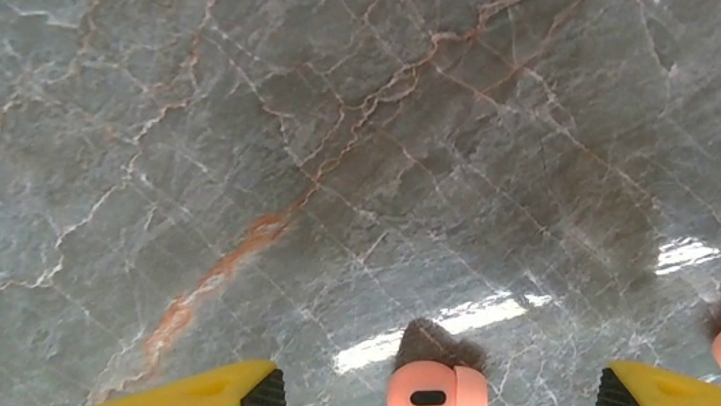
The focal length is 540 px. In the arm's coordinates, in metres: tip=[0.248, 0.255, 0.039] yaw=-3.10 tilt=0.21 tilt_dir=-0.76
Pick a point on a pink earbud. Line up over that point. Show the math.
Pink earbud: at (435, 399)
Going straight down, the gripper lands at: (456, 312)
Error right in the image ≈ -0.004 m
Error up in the image ≈ -0.014 m
Image right, in the arm's axes = (cos(yaw), sin(yaw)) = (cos(-3.10), sin(-3.10)) = (-0.999, -0.042)
Image up, in the arm's axes = (-sin(yaw), cos(yaw)) = (0.042, -0.999)
Move = error right × image right + error up × image up = -0.004 × (-0.999, -0.042) + (-0.014) × (0.042, -0.999) = (0.003, 0.014) m
Goal = tip + move = (0.248, 0.255) + (0.003, 0.014) = (0.251, 0.269) m
Distance to move = √(0.003² + 0.014²) = 0.014 m
Already lined up (within 0.02 m)? 0.014 < 0.02, so yes
